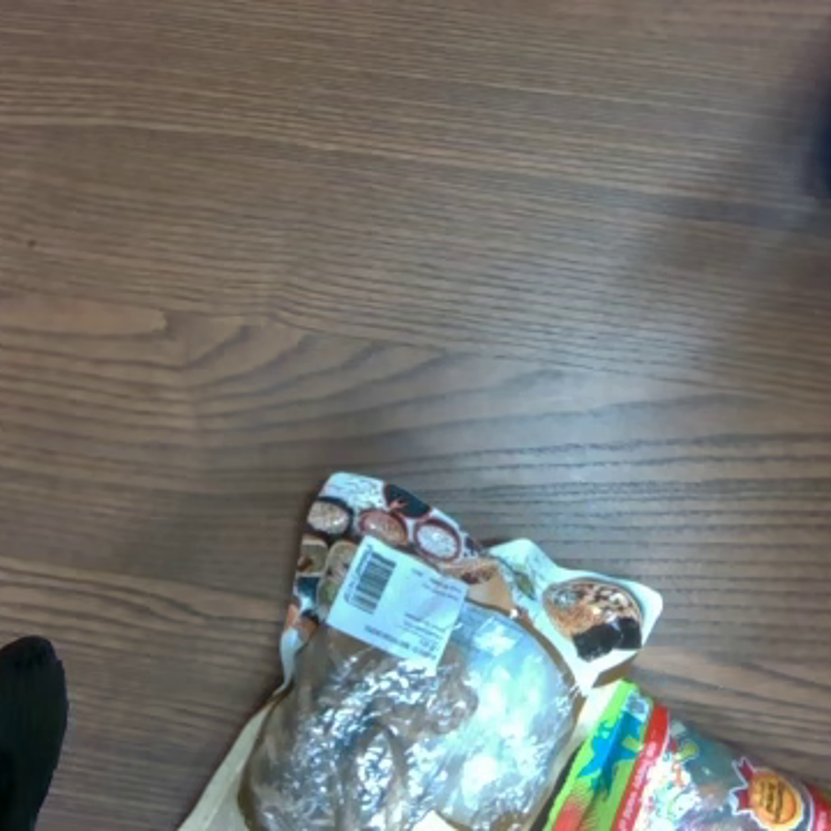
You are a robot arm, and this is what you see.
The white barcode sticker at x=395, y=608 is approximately 1.9 in in width.
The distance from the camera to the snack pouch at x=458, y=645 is 11.9 in.
